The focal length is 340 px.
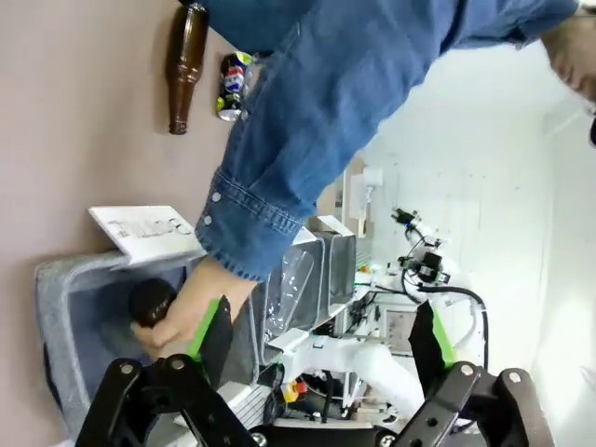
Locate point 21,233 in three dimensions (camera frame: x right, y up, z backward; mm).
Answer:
(-269, -5, -251)

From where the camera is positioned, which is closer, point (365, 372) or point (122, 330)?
point (122, 330)

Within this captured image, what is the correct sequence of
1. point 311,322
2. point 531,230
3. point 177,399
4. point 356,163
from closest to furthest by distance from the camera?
point 177,399 < point 311,322 < point 356,163 < point 531,230

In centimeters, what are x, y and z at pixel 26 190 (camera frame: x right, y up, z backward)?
(-26.6, 3.7, -25.3)

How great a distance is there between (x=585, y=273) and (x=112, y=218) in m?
3.097

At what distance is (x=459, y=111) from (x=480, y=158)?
1.881 ft

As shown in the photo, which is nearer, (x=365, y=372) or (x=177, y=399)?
(x=177, y=399)

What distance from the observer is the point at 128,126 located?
0.375 metres

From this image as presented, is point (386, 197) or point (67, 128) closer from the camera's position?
point (67, 128)

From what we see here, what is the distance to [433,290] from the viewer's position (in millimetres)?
1016

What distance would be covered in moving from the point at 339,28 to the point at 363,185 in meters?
2.138

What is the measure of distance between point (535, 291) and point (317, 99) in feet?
12.476

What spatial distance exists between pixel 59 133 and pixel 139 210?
140 millimetres

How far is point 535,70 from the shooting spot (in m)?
2.248

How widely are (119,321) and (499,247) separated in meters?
3.660

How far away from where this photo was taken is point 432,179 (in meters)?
3.434

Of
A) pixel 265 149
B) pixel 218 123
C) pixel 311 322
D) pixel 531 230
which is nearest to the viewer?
pixel 265 149

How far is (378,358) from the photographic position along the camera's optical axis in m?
0.958

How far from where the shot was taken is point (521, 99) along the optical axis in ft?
9.011

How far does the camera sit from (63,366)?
0.765 ft

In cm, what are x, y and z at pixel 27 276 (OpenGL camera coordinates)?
(-26.9, -4.7, -25.7)

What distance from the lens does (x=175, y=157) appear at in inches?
18.19

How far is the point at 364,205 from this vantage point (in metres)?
2.397
